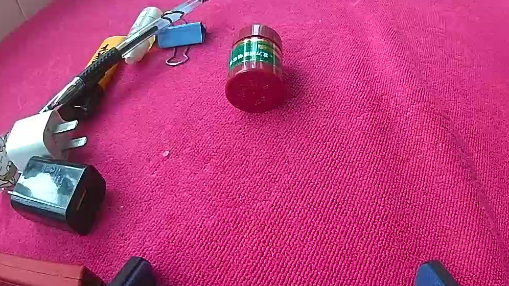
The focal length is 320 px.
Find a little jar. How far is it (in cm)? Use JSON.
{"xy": [255, 69], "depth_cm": 13.8}
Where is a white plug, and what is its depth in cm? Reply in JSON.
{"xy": [33, 135], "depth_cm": 11.9}
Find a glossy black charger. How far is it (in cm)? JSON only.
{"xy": [59, 195], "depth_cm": 10.7}
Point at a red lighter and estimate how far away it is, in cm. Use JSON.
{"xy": [28, 271], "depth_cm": 9.2}
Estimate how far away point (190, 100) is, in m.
0.165
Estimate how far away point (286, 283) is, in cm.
11.0
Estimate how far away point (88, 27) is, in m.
0.234
